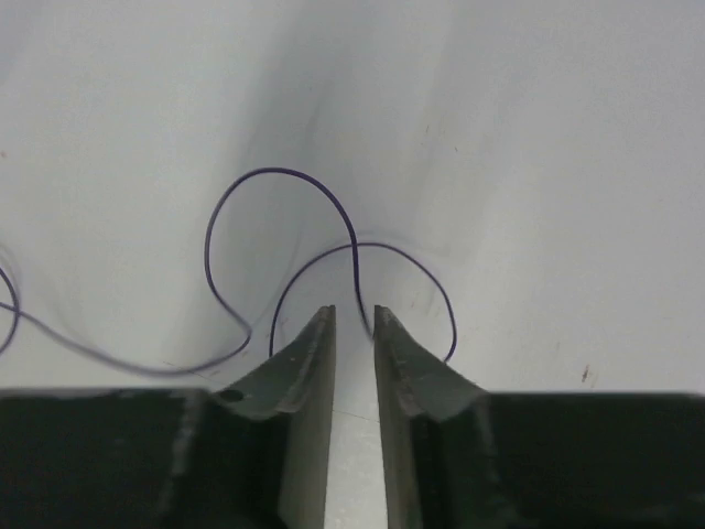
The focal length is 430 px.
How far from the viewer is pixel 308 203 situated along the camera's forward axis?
254mm

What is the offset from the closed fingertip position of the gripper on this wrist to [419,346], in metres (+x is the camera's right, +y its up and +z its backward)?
(0.017, -0.004, 0.044)

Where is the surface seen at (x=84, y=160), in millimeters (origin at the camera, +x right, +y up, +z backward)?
(-154, 57, -245)

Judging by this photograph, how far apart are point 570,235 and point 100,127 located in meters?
0.288

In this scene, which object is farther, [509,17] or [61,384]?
[509,17]

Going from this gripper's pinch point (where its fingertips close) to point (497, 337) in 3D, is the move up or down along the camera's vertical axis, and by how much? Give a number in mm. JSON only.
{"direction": "down", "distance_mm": 29}

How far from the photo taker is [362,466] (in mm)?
244

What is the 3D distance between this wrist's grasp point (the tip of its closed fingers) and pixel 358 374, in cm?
11.0

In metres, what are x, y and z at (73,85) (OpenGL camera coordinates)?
(-0.162, 0.101, -0.247)

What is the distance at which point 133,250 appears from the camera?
243 millimetres

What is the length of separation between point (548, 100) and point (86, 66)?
0.280 m

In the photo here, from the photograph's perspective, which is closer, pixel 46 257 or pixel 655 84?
pixel 46 257

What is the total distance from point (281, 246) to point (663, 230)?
24.2cm

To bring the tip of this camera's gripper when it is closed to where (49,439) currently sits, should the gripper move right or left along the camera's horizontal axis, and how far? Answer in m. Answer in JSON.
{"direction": "left", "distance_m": 0.022}

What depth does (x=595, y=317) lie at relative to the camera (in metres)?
0.263

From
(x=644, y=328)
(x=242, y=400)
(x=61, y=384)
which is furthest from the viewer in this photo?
(x=644, y=328)

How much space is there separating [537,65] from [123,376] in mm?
311

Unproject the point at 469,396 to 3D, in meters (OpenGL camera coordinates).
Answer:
(0.020, -0.024, -0.075)

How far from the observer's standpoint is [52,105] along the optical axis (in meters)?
0.245

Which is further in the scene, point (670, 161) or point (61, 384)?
point (670, 161)

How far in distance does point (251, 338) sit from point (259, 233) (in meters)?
0.061

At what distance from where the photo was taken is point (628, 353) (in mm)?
263

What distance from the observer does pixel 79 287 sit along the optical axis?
0.239m

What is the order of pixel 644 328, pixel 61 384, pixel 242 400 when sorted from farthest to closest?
pixel 644 328, pixel 61 384, pixel 242 400

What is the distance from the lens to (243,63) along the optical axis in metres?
0.257

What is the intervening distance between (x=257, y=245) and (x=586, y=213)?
20.4cm

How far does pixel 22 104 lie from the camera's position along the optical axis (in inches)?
9.60
